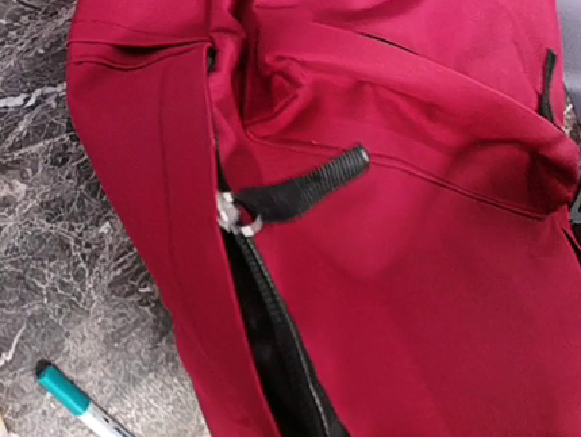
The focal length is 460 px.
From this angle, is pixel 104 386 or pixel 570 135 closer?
pixel 104 386

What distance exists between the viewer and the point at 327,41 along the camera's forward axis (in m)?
0.18

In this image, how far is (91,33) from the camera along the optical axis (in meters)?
0.15

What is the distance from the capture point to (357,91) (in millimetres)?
193

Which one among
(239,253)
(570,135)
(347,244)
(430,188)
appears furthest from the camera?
(570,135)

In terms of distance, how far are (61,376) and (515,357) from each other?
0.23 m

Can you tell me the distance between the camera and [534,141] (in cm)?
22.9

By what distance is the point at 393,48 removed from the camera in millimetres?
191

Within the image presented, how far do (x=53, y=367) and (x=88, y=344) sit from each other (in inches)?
0.93

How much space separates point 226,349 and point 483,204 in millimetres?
184

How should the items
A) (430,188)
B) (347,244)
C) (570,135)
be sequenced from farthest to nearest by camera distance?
(570,135)
(430,188)
(347,244)

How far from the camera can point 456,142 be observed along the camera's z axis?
0.22m

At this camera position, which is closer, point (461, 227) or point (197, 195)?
point (197, 195)

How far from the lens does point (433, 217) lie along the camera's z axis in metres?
0.22

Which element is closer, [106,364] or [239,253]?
[239,253]

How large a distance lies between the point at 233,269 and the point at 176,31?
0.10m

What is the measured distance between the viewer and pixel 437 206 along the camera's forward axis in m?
0.22

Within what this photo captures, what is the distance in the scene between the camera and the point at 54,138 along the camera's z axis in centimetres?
21.9

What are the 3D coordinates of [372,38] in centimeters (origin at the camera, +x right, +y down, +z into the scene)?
(3.6, -7.6, 18.7)

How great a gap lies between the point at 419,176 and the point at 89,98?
151 millimetres

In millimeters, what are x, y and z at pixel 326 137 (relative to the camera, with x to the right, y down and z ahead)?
(15, -34, 192)

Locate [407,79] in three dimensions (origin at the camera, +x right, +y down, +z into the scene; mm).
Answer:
(52, -61, 194)

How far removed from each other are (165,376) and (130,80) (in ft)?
0.57
